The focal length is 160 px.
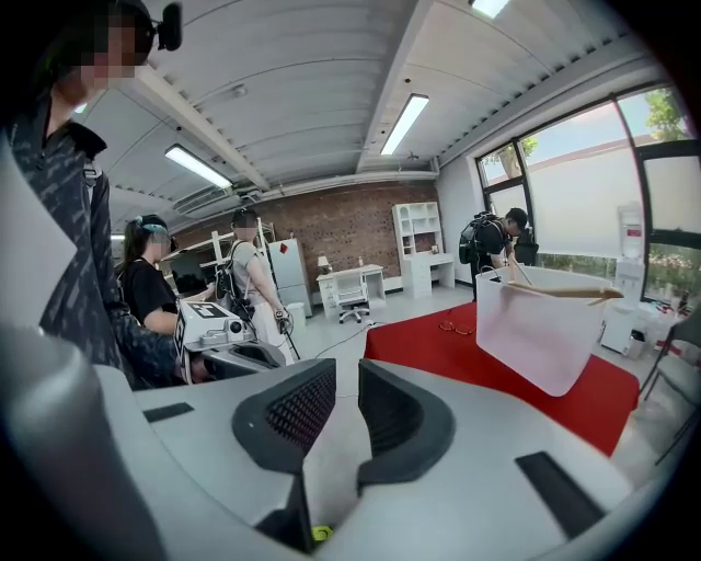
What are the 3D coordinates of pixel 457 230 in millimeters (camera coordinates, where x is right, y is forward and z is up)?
(2523, 3353, 1048)

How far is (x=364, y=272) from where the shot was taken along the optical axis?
3.052 m

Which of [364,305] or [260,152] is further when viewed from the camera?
[364,305]

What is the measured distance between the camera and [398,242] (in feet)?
12.294

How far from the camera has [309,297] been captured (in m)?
3.358

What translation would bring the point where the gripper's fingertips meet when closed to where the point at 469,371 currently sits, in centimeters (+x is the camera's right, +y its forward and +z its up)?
(35.6, 26.8, -22.2)

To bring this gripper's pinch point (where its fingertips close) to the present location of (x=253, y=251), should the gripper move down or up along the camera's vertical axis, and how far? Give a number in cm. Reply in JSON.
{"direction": "up", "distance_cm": 22.4}

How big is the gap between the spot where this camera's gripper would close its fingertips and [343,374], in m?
1.772

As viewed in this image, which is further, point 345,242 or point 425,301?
point 345,242

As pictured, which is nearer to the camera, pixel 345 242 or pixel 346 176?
pixel 346 176

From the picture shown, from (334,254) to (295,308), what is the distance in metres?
1.543

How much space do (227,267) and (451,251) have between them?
4378 millimetres

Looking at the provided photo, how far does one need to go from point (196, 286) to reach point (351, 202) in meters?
3.631

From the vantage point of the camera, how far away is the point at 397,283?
3.946m

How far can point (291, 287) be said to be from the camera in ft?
10.294

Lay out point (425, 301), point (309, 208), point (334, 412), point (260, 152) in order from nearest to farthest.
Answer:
point (334, 412)
point (260, 152)
point (425, 301)
point (309, 208)

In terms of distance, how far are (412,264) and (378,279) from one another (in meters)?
0.754

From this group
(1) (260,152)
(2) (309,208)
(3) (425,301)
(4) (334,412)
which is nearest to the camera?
(4) (334,412)

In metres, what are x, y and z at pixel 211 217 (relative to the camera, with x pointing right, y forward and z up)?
(-3.288, 3.244, 1.422)

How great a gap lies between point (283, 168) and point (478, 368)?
380.6 cm

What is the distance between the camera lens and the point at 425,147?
8.910ft

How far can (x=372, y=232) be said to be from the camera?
375.9 centimetres

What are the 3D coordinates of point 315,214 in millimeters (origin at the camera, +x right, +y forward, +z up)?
(-716, 3596, 1402)

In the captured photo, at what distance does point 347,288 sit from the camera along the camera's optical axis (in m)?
2.749

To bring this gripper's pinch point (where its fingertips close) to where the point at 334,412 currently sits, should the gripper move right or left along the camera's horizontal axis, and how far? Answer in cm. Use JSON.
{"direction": "left", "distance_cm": 10.0}

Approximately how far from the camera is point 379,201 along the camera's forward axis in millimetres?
3662

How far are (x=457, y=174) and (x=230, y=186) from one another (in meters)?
4.744
